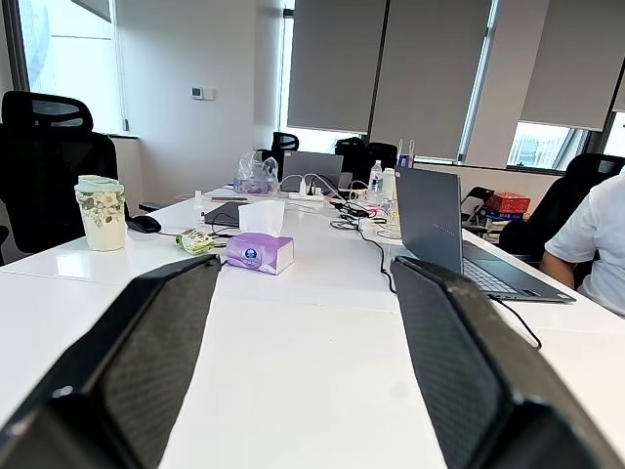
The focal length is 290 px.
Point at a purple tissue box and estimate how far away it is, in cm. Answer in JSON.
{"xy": [257, 251], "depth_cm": 61.2}
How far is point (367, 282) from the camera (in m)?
0.62
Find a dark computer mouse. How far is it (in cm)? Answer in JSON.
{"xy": [142, 224], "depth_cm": 79.2}
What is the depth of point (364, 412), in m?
0.31
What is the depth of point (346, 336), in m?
0.43
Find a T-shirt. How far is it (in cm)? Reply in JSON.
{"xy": [596, 227], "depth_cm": 90.0}
